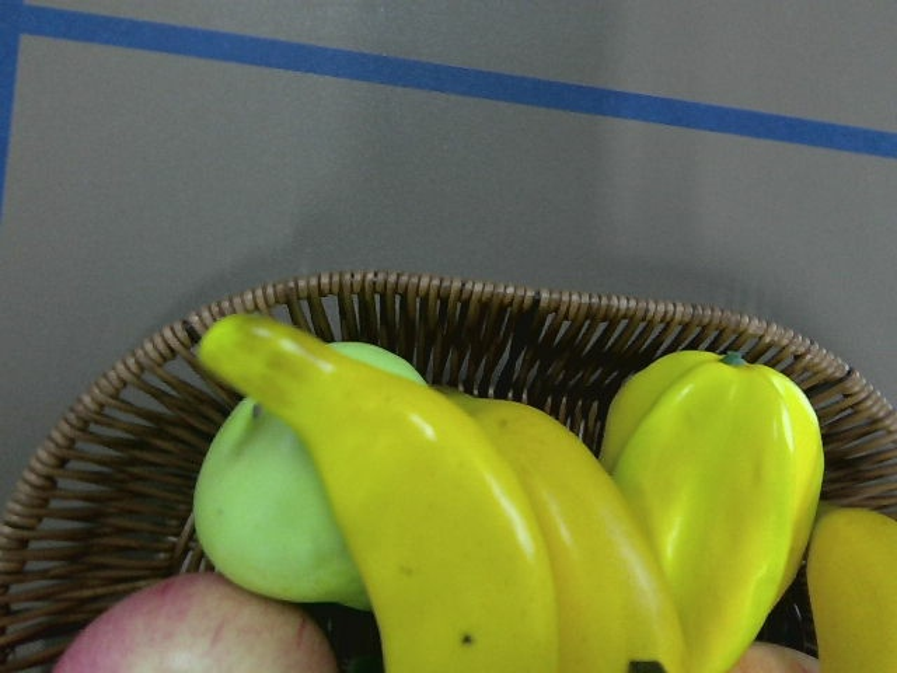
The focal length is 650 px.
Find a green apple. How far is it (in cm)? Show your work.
Pixel: (269, 533)
Edges: (224, 422), (296, 600)
Apparent size = √((296 − 224)² + (600 − 422)²) = 192 px
Physical size ≈ 5.1 cm
Distance from the camera = focal length × physical size / apparent size = 650 × 5.1 / 192 = 17.3 cm
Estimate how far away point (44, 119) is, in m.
0.22
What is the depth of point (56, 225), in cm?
22.1
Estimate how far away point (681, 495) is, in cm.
17.2
